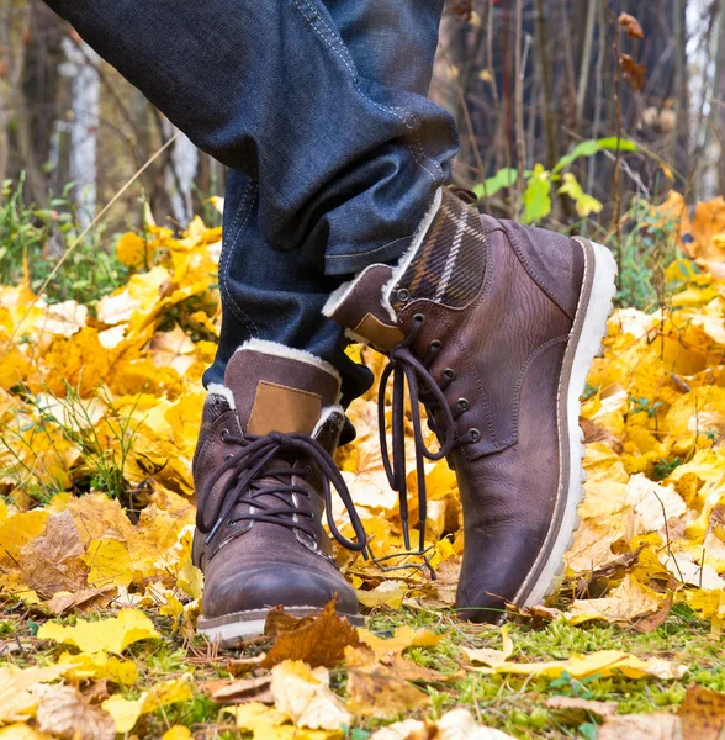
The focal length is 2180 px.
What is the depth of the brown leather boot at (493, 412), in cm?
146.1
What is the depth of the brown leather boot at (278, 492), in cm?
144.6
